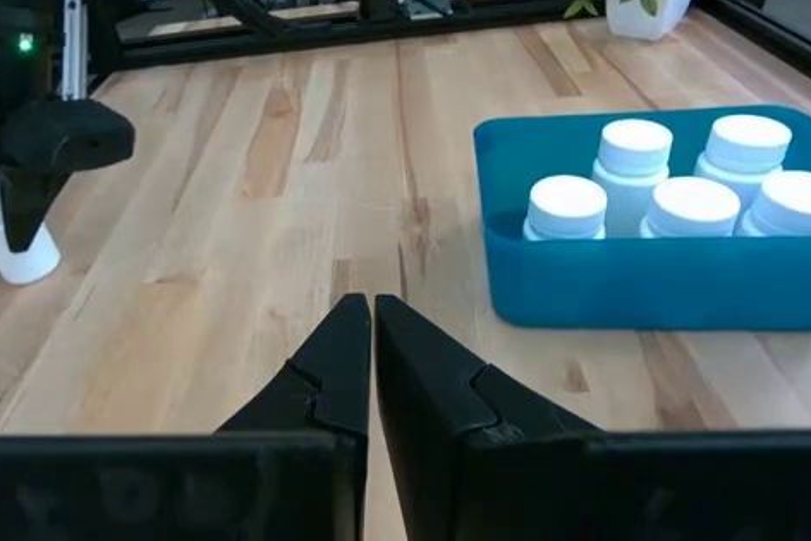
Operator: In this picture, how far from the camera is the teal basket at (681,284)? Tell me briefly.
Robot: The depth of the teal basket at (681,284) is 0.267 metres.
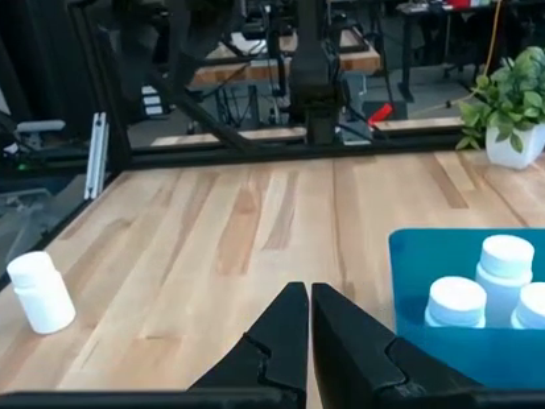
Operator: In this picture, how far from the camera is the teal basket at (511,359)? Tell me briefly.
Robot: The depth of the teal basket at (511,359) is 0.276 metres.
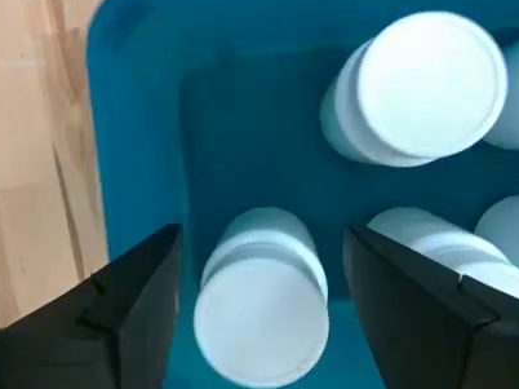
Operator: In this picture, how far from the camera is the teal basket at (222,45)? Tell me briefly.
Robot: The depth of the teal basket at (222,45) is 0.176 metres.
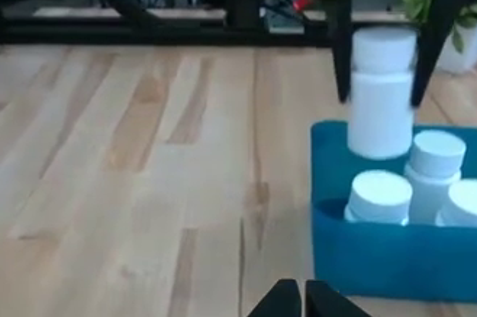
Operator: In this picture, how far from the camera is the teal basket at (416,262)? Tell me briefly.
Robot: The depth of the teal basket at (416,262) is 0.284 metres.
